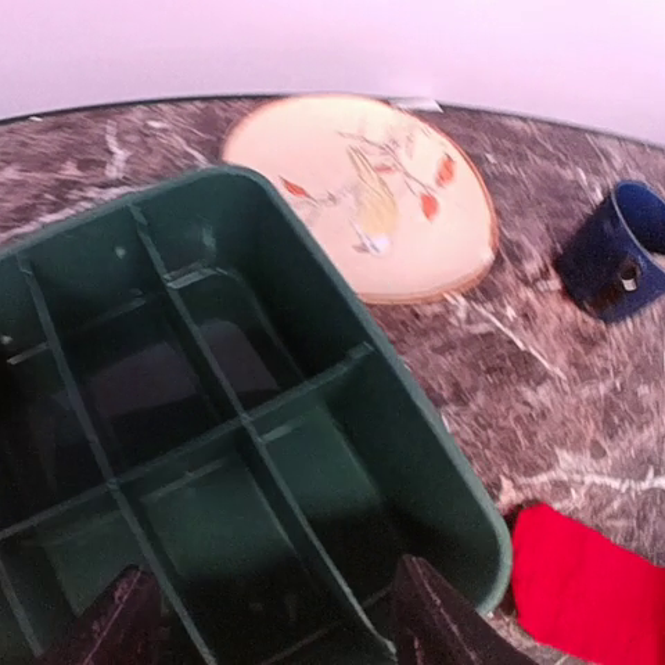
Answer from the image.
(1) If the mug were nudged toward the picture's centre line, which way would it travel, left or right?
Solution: left
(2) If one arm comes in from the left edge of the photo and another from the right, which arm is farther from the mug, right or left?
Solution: left
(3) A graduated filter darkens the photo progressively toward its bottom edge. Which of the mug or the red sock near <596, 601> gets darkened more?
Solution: the red sock
